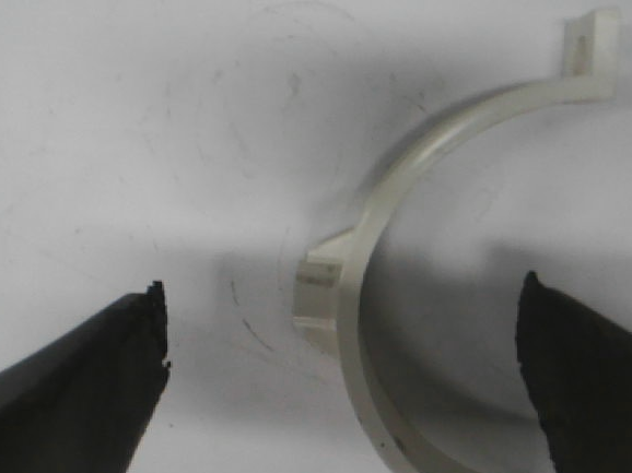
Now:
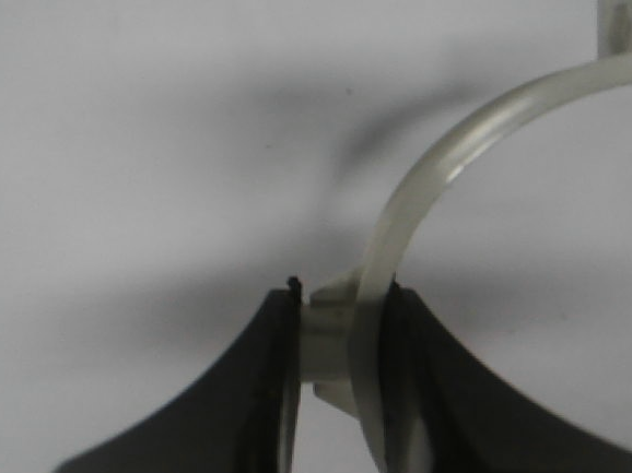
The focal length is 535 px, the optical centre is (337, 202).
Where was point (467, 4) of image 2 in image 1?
out of view
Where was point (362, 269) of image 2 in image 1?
moved
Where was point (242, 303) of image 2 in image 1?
out of view
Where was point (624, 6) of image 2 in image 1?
moved
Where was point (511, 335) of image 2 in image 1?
out of view
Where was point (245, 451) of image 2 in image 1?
on the gripper
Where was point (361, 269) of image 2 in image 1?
moved
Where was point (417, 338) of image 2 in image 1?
on the gripper
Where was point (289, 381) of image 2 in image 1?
on the gripper
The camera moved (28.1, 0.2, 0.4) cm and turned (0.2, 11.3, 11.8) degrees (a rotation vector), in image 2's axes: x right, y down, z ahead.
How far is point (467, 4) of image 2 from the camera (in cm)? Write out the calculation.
In image 1: out of view, so can't triangulate
Depth ≈ 19.5 cm
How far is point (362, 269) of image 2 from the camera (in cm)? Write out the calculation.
In image 1: it moved, so can't triangulate
Depth ≈ 12.5 cm
